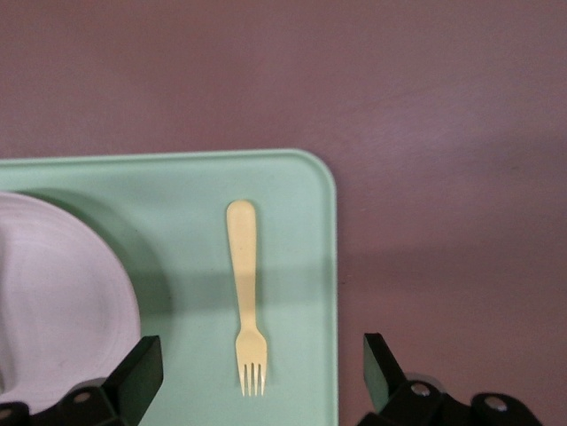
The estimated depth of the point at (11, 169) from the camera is 0.25 metres.
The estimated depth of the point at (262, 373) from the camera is 0.28 metres.
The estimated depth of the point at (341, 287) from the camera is 0.28 metres.
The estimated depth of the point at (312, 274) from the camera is 0.27 metres.
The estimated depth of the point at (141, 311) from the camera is 0.27 metres.
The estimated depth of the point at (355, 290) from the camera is 0.28 metres.
